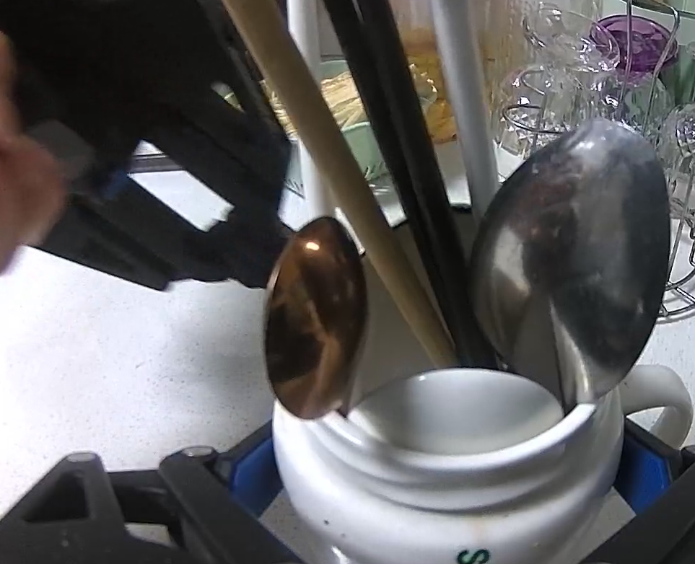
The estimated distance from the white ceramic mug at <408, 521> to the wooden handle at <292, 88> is 7 centimetres.
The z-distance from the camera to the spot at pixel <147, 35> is 15 centimetres.
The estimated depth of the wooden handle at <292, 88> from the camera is 8 centimetres.
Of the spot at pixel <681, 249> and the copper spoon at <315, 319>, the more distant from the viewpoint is the spot at pixel <681, 249>.
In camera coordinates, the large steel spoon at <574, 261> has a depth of 7 centimetres.
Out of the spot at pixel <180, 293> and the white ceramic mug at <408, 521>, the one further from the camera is the spot at pixel <180, 293>.
